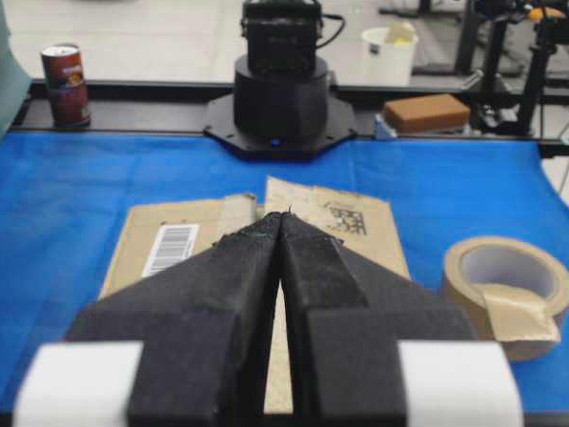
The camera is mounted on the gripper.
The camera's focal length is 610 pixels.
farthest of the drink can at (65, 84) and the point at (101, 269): the drink can at (65, 84)
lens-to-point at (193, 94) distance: 0.93 m
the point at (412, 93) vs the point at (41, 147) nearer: the point at (41, 147)
